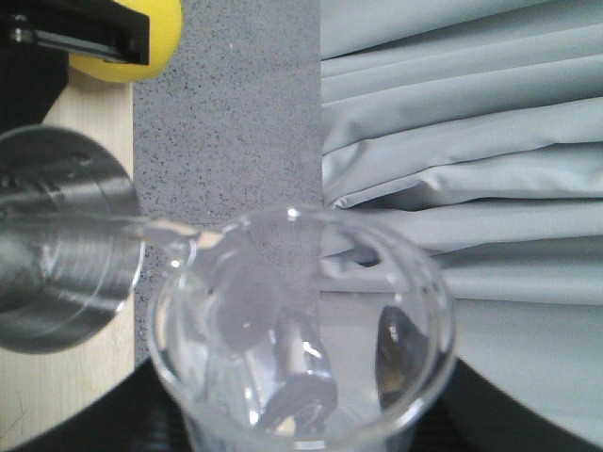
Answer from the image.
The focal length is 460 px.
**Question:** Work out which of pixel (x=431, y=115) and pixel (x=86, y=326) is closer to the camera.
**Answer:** pixel (x=86, y=326)

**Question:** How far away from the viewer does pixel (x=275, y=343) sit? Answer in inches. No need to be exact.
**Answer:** 4 in

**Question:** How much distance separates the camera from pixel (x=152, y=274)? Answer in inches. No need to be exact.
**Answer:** 12 in

